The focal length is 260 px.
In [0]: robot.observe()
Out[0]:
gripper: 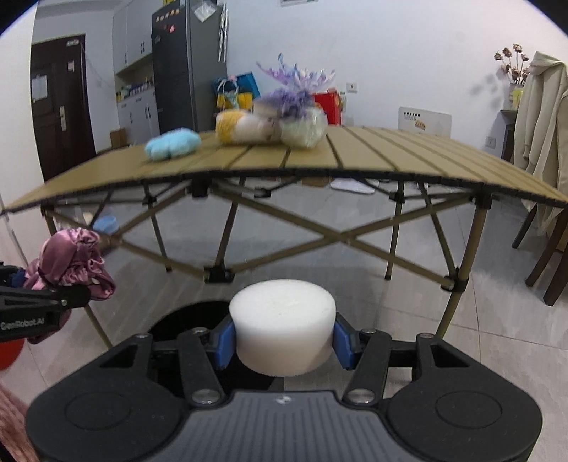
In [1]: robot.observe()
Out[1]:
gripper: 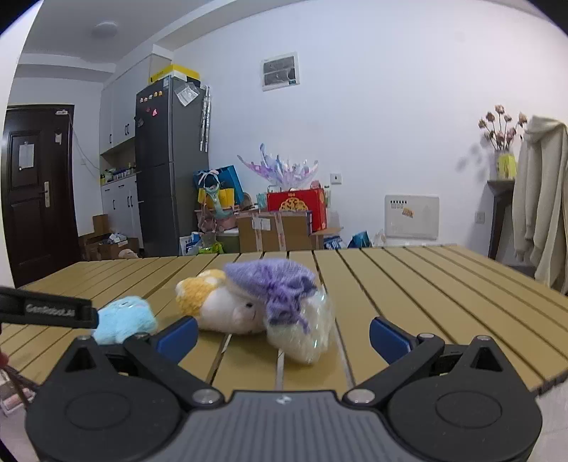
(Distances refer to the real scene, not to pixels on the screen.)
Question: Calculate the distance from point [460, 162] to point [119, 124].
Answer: 3601 mm.

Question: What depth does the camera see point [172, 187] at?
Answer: 2030 mm.

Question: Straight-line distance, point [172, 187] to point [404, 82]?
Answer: 2097 mm.

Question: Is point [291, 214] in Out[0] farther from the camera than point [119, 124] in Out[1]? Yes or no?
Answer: No.

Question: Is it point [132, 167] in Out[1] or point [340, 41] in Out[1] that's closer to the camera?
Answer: Point [340, 41] in Out[1].

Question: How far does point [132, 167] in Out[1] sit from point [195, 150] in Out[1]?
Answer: 1022 mm.

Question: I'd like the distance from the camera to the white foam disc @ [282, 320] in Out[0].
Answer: 112 mm.

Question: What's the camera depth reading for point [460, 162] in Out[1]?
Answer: 1603 mm.

